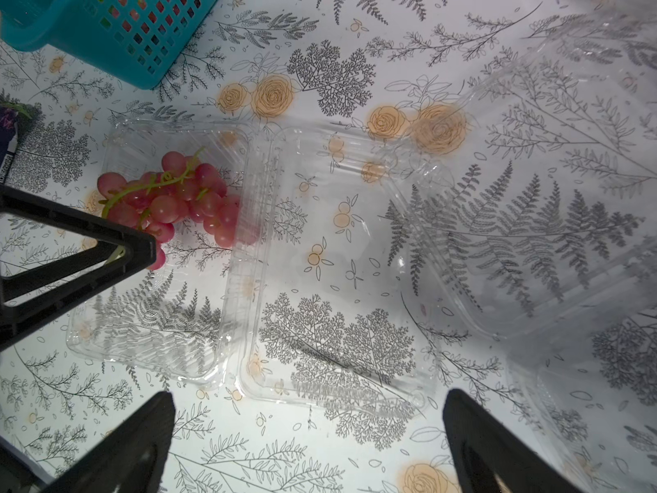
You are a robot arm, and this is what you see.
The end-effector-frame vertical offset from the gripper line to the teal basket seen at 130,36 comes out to 5.2 inches up.
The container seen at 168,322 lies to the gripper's left.
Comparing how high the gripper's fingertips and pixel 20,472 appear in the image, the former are higher.
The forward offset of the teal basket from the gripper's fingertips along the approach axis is 8.7 inches.
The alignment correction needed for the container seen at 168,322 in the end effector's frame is 4.9 inches left and 3.1 inches down.
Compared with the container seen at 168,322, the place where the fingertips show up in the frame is lower.
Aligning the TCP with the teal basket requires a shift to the left.
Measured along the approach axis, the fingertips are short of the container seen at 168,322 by 5.2 inches.
